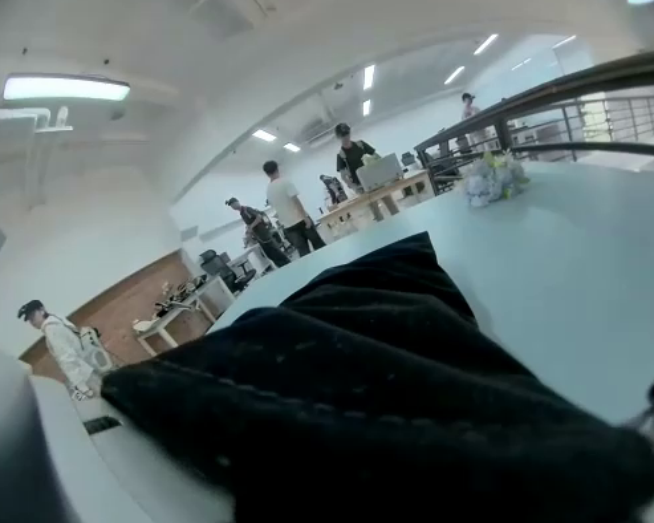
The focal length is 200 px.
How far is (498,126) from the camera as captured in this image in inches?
28.30

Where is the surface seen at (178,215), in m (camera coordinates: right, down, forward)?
(-2.502, -0.800, 2.943)

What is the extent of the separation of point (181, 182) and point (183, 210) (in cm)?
68.4

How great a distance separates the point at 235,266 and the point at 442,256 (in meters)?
3.73

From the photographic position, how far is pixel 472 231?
0.30 meters

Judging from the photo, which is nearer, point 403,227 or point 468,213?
point 468,213

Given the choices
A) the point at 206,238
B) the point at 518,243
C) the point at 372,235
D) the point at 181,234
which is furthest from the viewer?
the point at 206,238

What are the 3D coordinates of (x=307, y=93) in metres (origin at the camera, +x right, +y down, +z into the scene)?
(-0.240, -1.945, 1.963)

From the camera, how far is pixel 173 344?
168.1 centimetres

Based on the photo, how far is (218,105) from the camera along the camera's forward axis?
2.07 metres

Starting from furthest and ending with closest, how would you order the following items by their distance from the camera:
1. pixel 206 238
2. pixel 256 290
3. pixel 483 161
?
pixel 206 238
pixel 256 290
pixel 483 161

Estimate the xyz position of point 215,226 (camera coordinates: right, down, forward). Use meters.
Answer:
(-2.211, -0.717, 3.708)

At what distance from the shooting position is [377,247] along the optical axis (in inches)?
18.31

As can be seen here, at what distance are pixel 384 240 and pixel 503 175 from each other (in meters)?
0.32

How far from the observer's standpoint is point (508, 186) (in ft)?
1.10

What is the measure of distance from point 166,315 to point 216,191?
3164mm

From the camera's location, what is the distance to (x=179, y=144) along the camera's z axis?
2.33m

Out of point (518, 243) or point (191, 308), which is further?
point (191, 308)

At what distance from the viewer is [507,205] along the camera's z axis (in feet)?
1.04

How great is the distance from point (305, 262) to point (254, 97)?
8.221ft

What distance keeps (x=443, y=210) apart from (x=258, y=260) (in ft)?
15.05

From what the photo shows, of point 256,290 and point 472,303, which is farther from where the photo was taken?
point 256,290

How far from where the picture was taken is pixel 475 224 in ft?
1.05
